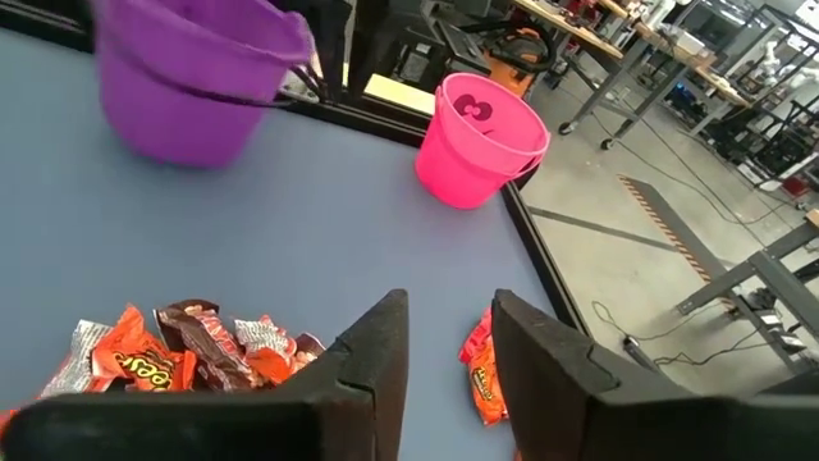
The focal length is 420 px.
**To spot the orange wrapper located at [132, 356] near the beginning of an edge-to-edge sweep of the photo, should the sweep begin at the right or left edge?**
left

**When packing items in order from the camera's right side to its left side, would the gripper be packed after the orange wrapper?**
no

